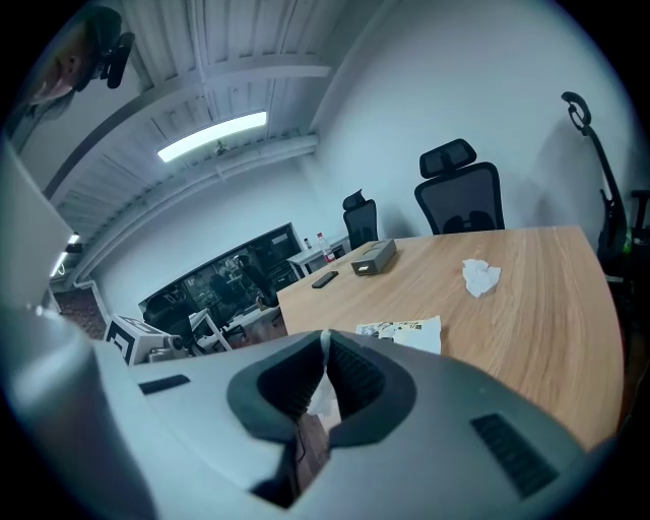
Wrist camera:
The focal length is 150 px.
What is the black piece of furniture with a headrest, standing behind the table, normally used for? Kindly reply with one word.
Sitting
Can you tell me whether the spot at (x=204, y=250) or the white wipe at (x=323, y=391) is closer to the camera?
The white wipe at (x=323, y=391)
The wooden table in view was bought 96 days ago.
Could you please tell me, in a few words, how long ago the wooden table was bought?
96 days ago
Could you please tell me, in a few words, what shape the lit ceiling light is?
A long rectangle
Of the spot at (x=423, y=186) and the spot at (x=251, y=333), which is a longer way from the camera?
The spot at (x=251, y=333)
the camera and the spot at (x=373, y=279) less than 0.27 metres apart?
No
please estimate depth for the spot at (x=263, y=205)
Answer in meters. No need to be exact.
2.6 metres
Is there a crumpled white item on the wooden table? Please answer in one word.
Yes
